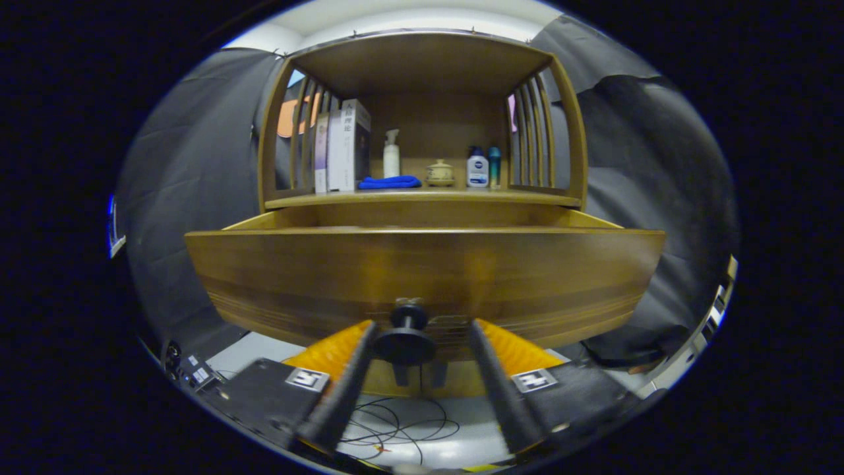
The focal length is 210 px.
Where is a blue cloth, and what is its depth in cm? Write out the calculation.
Position in the image: (390, 182)
Edges: (358, 184), (420, 181)
Size in the image = sqrt((420 - 358)**2 + (184 - 181)**2) = 62 px
True size ~ 14.3 cm
Distance from the camera = focal length * true size / size in the image = 210 * 14.3 / 62 = 48.4 cm
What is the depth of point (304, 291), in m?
0.14
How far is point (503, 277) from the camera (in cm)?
13.5
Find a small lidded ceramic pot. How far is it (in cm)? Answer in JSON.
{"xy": [440, 172], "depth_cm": 52.2}
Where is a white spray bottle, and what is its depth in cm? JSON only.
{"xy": [391, 154], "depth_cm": 53.5}
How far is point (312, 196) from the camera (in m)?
0.33
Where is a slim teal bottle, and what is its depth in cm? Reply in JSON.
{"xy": [495, 167], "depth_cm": 56.8}
